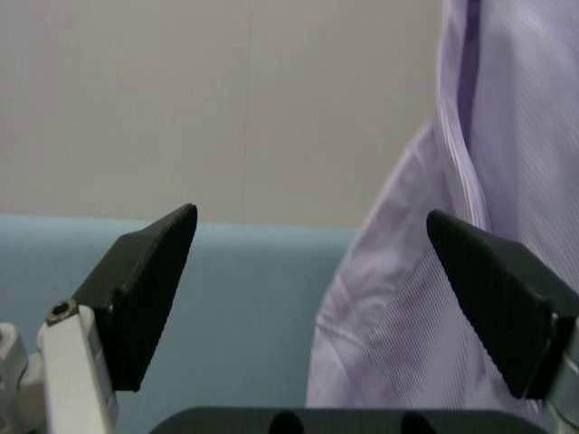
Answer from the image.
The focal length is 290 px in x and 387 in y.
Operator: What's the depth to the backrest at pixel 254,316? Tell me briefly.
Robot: 59.2 centimeters from the camera.
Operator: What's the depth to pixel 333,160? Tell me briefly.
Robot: 72.8 centimeters from the camera.
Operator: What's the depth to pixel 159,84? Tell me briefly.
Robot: 60.4 centimeters from the camera.
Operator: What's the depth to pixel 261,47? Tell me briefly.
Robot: 66.8 centimeters from the camera.
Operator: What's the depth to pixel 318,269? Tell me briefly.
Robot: 62.8 centimeters from the camera.
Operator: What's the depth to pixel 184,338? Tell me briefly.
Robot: 55.5 centimeters from the camera.
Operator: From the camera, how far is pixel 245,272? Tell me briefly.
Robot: Looks like 58.4 centimeters.
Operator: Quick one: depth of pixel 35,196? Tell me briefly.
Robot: Close to 54.9 centimeters.
